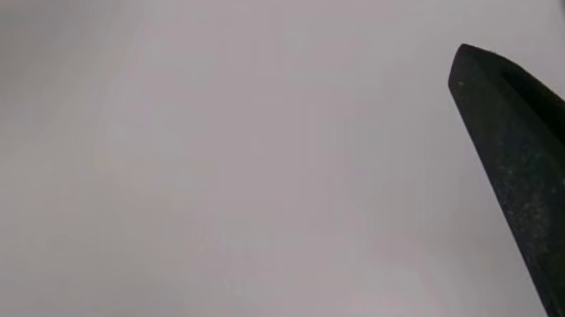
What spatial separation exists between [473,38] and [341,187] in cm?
8.7

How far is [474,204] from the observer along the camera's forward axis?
12.28 inches

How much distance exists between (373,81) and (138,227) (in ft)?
0.398

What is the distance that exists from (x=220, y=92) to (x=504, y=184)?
19.0 cm

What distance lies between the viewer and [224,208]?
0.968ft

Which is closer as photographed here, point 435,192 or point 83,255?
point 83,255

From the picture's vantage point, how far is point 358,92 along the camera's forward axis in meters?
0.300

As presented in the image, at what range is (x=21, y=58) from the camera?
0.276 metres

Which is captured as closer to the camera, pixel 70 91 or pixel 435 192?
pixel 70 91

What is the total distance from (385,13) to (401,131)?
0.171ft

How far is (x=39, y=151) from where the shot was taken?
280 millimetres

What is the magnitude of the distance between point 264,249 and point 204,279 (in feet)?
0.095

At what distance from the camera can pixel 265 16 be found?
11.48 inches

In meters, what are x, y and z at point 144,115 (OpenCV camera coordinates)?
(-0.061, -0.019, 0.286)

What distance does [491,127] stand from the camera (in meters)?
0.117

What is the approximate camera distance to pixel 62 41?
27.8cm

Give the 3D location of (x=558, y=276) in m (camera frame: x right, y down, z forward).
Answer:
(0.037, 0.016, 0.101)

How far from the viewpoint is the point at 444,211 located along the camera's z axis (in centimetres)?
31.0

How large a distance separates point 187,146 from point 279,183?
0.043 metres

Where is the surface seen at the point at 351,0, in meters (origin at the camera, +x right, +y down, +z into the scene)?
(0.030, -0.070, 0.297)
